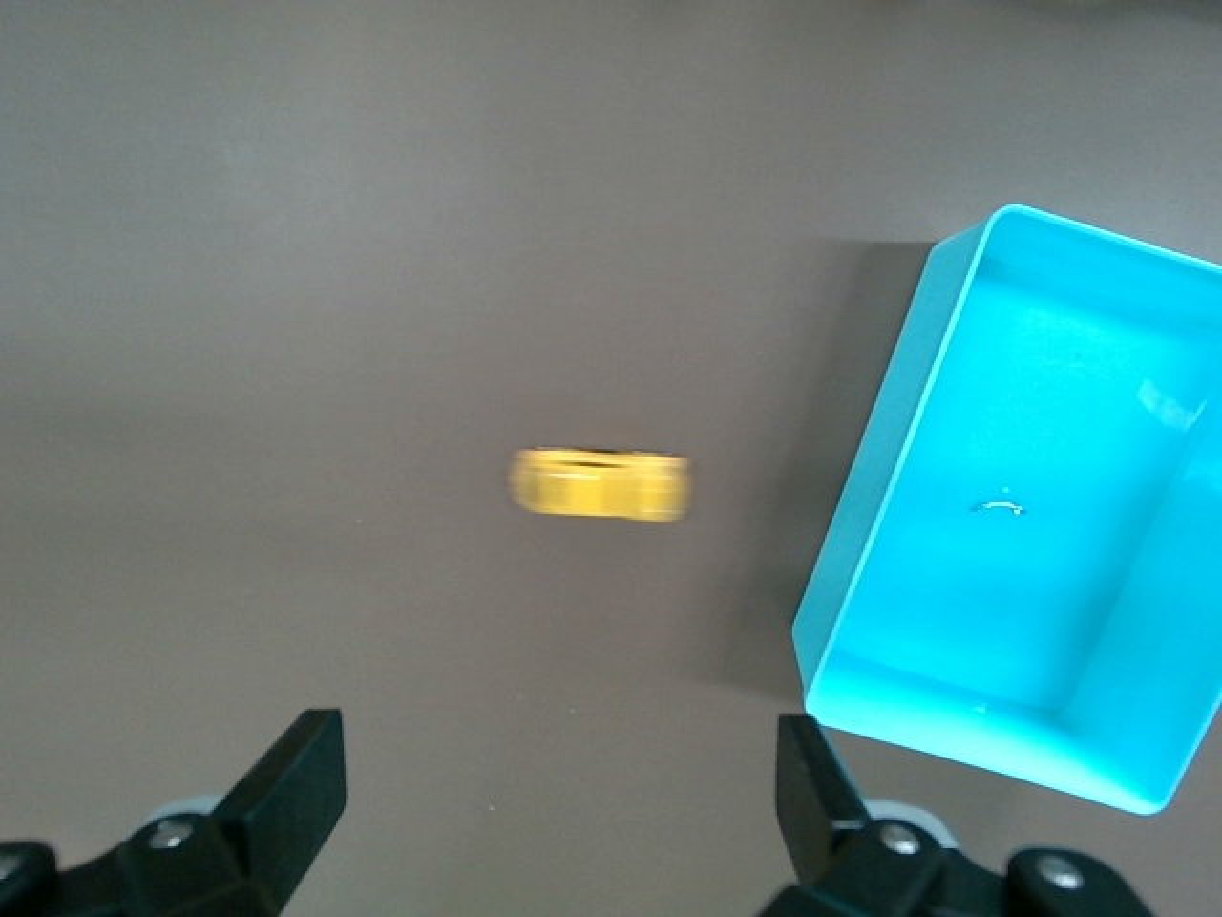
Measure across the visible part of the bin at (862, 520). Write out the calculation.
Physical size ≈ 32.4 cm
Edge pixels: (978, 766), (1128, 239)
Size in pixels = √((1128 − 978)² + (766 − 239)²) = 548 px
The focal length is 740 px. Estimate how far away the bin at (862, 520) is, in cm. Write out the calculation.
Depth = focal length × physical size / size in pixels = 740 × 32.4 / 548 = 43.8 cm
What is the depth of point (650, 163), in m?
0.486
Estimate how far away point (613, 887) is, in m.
0.609
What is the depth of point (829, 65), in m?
0.470
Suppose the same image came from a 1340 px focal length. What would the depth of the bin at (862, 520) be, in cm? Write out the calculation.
Depth = focal length × physical size / size in pixels = 1340 × 32.4 / 548 = 79.2 cm
